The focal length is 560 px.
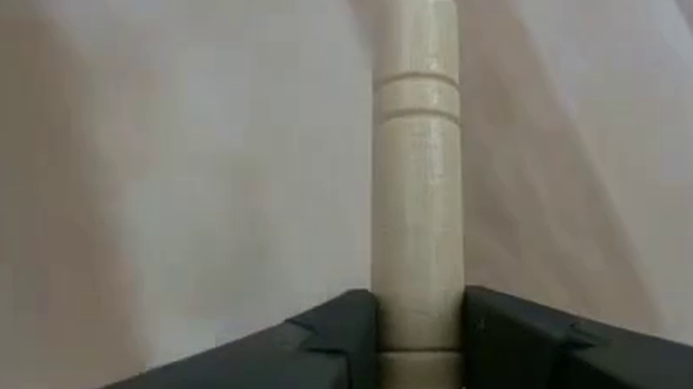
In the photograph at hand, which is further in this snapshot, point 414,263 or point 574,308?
point 574,308

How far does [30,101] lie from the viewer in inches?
6.87

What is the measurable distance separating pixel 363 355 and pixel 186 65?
0.122m

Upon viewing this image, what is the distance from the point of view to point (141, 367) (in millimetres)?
155

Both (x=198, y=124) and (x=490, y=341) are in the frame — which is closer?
(x=490, y=341)

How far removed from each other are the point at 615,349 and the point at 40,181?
16.3 centimetres

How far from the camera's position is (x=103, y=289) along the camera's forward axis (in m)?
0.161

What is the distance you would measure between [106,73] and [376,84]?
0.337 ft

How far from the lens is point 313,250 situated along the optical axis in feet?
0.520

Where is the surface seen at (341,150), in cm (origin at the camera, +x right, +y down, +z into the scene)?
(-0.1, -1.3, 16.4)

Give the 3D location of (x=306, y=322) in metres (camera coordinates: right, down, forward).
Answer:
(-0.006, 0.020, 0.087)

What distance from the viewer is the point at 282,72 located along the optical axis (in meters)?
0.170

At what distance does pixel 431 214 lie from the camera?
0.099 meters

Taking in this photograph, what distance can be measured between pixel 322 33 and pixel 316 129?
3.0 centimetres

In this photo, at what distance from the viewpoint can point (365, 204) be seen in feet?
0.525

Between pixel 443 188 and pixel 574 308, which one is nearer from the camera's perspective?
pixel 443 188

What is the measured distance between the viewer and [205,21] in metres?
0.176

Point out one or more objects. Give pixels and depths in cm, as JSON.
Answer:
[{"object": "trowel", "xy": [417, 164], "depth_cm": 10.1}]
